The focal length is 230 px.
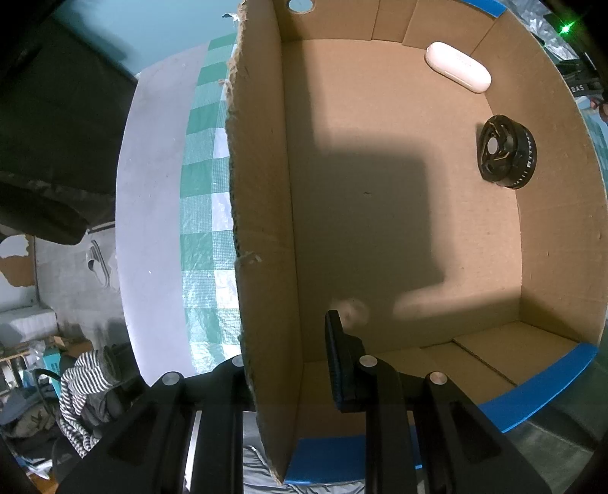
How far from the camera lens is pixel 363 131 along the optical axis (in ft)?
0.505

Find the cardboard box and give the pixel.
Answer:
[262, 213]

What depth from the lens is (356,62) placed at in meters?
0.153

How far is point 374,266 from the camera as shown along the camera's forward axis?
0.156m

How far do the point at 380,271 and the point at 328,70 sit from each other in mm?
174

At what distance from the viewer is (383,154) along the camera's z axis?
0.154m

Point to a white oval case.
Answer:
(457, 72)

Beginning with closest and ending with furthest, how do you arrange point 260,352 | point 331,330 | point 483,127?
point 260,352
point 331,330
point 483,127

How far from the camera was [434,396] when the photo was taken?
5.5 centimetres

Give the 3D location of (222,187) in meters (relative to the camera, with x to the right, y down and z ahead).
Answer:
(-0.060, -0.051, 0.162)

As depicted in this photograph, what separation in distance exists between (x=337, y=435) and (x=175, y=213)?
18.4 cm

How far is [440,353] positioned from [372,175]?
0.142 metres

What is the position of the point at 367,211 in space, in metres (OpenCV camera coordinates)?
(0.045, -0.031, 0.155)

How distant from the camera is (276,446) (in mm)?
65

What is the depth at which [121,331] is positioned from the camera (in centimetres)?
95.7

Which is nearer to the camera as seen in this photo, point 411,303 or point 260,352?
point 260,352

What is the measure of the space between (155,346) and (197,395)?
147 millimetres

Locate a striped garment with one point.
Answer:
(84, 395)

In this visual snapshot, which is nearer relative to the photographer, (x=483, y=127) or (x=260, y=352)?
(x=260, y=352)

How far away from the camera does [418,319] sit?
155 mm
